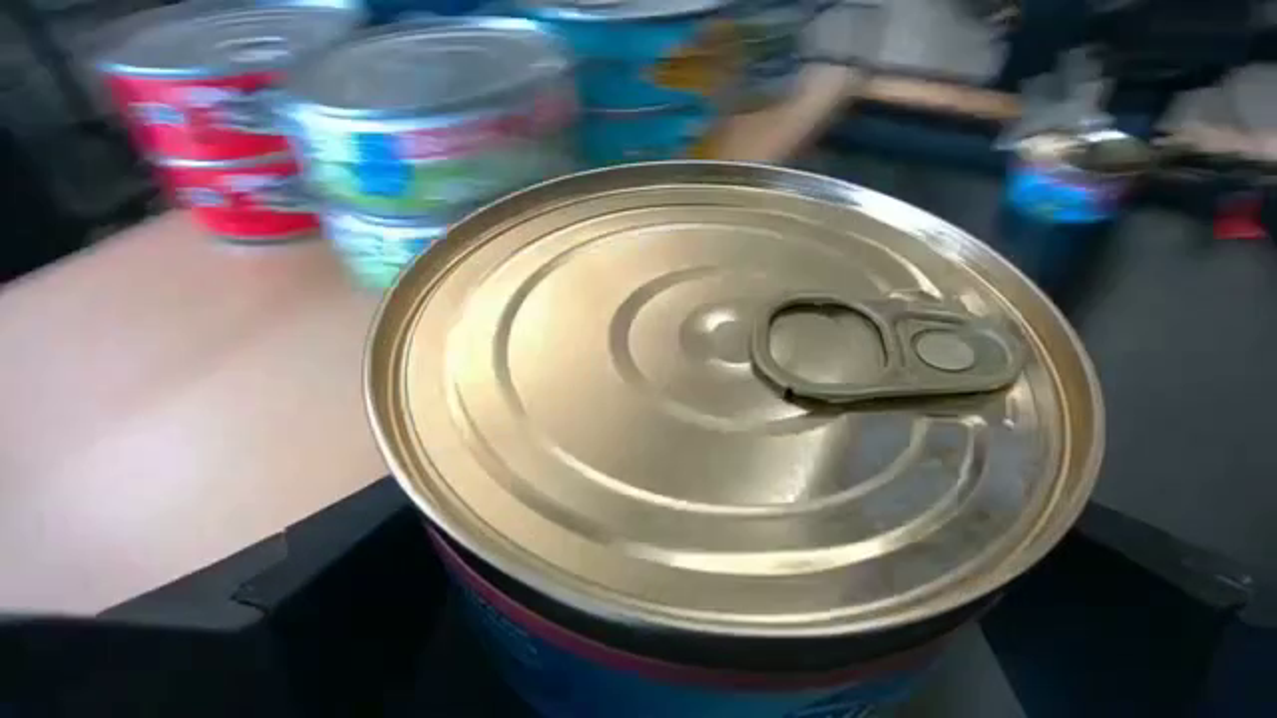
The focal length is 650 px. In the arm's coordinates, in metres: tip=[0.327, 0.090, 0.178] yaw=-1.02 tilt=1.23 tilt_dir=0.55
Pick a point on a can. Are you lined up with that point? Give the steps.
Can: at (739, 407)
Spot straight below the gripper: (703, 477)
Error right in the image ≈ 0.001 m
Error up in the image ≈ -0.018 m (as if seen from straight overhead; perspective puts the point's pixel above the landing spot)
Image right, in the arm's axes = (cos(yaw), sin(yaw)) = (cos(-1.02), sin(-1.02)) = (0.523, -0.852)
Image up, in the arm's axes = (-sin(yaw), cos(yaw)) = (0.852, 0.523)
Move = error right × image right + error up × image up = 0.001 × (0.523, -0.852) + (-0.018) × (0.852, 0.523) = (-0.015, -0.010) m
New position = tip + move = (0.327, 0.090) + (-0.015, -0.010) = (0.312, 0.080) m
Length of the move = √((-0.015)² + (-0.010)²) = 0.018 m
Lined up (within 0.02 m)? 0.018 < 0.02, so yes
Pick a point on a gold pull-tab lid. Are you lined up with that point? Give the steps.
Gold pull-tab lid: at (950, 356)
Spot straight below the gripper: (703, 477)
Error right in the image ≈ 0.027 m
Error up in the image ≈ -0.011 m (as if seen from straight overhead; perspective puts the point's pixel above the landing spot)
Image right, in the arm's axes = (cos(yaw), sin(yaw)) = (cos(-1.02), sin(-1.02)) = (0.523, -0.852)
Image up, in the arm's axes = (-sin(yaw), cos(yaw)) = (0.852, 0.523)
Move = error right × image right + error up × image up = 0.027 × (0.523, -0.852) + (-0.011) × (0.852, 0.523) = (0.005, -0.029) m
New position = tip + move = (0.327, 0.090) + (0.005, -0.029) = (0.332, 0.061) m
Length of the move = √(0.005² + (-0.029)²) = 0.029 m
Lined up (within 0.02 m)? 0.029 ≥ 0.02, so no
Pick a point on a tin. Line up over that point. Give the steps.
Tin: at (242, 196)
Spot straight below the gripper: (703, 477)
Error right in the image ≈ -0.145 m
Error up in the image ≈ 0.130 m
Image right, in the arm's axes = (cos(yaw), sin(yaw)) = (cos(-1.02), sin(-1.02)) = (0.523, -0.852)
Image up, in the arm's axes = (-sin(yaw), cos(yaw)) = (0.852, 0.523)
Move = error right × image right + error up × image up = -0.145 × (0.523, -0.852) + 0.130 × (0.852, 0.523) = (0.035, 0.192) m
New position = tip + move = (0.327, 0.090) + (0.035, 0.192) = (0.362, 0.282) m
Length of the move = √(0.035² + 0.192²) = 0.195 m
Lined up before moving (within 0.02 m)? 0.195 ≥ 0.02, so no
